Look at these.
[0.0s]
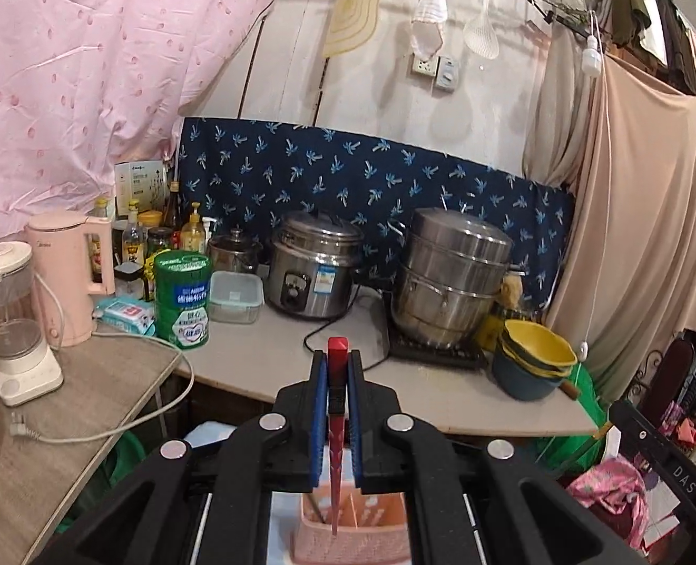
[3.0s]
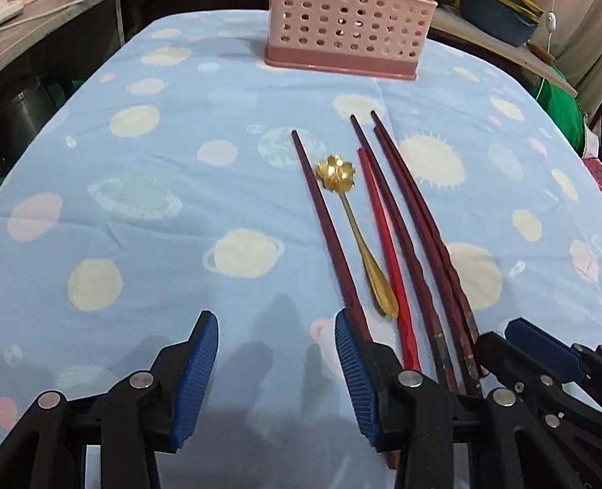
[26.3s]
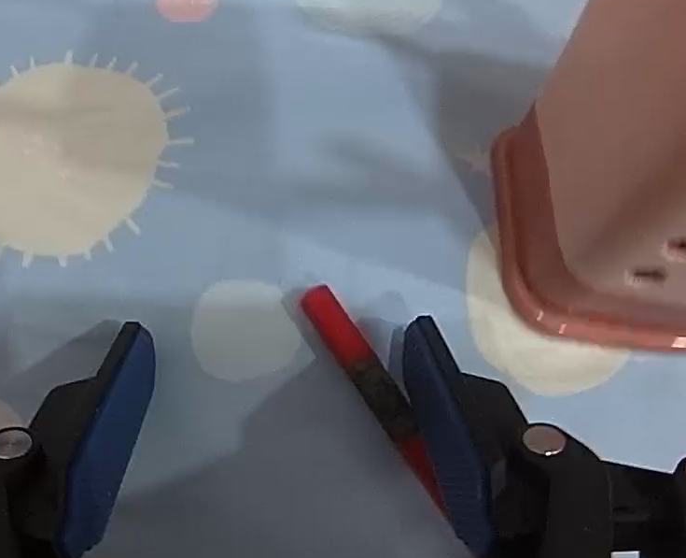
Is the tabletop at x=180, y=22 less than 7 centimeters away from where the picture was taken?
no
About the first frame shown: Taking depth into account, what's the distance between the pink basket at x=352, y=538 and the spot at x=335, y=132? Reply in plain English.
roughly 102 centimeters
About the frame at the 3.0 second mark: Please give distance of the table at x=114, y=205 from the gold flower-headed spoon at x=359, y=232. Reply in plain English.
It's about 16 centimeters.
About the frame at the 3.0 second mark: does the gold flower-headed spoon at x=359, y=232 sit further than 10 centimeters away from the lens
yes
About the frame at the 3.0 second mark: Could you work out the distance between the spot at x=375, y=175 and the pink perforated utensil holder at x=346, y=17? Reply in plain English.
Around 19 centimeters, point to point.
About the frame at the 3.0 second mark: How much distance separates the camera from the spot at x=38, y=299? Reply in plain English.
14 centimeters.
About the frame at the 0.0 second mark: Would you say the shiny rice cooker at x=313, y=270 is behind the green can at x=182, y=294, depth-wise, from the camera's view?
yes
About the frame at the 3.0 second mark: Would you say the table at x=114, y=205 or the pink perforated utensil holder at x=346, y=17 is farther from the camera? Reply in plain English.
The pink perforated utensil holder lies farther out.
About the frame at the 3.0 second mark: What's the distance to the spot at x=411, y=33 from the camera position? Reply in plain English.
30 centimeters, roughly.
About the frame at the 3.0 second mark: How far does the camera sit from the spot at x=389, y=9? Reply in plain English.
About 27 centimeters.
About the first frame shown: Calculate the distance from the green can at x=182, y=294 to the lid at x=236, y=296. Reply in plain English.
They're about 21 centimeters apart.
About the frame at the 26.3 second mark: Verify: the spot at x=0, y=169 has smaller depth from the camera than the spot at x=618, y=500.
no
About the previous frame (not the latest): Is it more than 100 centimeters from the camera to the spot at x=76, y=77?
no
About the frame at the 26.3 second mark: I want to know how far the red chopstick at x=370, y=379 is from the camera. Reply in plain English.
Maybe 13 centimeters.
